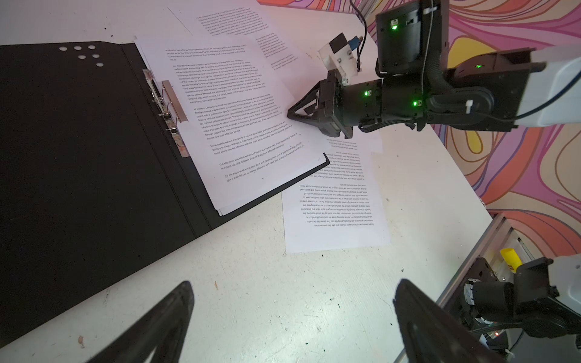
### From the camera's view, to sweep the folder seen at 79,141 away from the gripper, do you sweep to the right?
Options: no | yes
no

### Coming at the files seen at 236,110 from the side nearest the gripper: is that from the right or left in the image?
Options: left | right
right

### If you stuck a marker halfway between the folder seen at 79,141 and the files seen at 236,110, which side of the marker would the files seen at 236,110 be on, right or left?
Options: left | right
right

